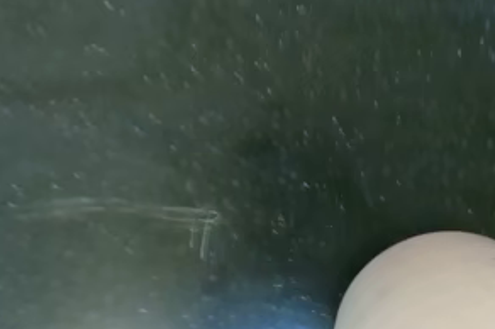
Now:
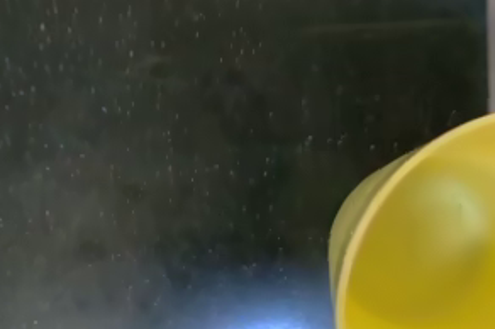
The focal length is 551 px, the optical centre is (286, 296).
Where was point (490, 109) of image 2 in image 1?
out of view
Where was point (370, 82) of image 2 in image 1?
out of view
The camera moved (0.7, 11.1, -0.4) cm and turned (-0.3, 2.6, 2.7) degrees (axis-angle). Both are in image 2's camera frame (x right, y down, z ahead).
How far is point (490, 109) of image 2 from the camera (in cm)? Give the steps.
In image 1: out of view, so can't triangulate
Estimated depth ≈ 18.9 cm
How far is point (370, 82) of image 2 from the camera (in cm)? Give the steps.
In image 1: out of view, so can't triangulate
Estimated depth ≈ 17.5 cm
